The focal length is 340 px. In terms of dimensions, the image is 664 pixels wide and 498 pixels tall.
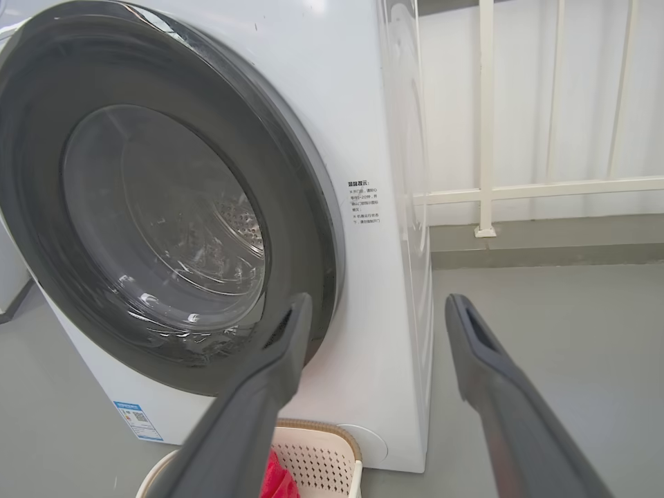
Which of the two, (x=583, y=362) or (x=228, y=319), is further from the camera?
(x=583, y=362)

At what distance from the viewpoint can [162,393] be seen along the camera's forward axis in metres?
0.605

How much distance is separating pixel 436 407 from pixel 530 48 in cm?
103.4

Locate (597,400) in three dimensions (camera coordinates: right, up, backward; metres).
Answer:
(0.493, -0.284, -0.571)

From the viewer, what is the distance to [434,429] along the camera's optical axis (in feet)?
1.949

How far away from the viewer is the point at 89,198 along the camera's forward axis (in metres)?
0.493

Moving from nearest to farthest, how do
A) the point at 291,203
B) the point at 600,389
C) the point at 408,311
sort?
the point at 291,203, the point at 408,311, the point at 600,389

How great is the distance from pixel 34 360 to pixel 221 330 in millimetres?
1050

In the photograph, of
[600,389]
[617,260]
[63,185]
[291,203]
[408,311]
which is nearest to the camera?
[291,203]

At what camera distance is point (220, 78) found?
0.299 m

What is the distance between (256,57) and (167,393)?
55.3 centimetres

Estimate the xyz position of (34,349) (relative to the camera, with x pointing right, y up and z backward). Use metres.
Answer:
(-1.005, -0.340, -1.191)

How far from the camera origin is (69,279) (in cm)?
50.9

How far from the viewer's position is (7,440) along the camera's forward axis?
2.671 ft

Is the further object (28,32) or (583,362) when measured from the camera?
(583,362)

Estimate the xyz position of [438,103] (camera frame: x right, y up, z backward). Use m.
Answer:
(0.336, 0.466, -1.043)

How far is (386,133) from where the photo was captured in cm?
31.9

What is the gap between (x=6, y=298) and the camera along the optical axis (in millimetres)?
1405

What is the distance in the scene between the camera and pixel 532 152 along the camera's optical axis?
1.047 metres

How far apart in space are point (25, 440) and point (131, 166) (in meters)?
0.776

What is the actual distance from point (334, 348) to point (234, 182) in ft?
0.798

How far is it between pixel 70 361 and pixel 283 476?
964 millimetres

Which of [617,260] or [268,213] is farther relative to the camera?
[617,260]
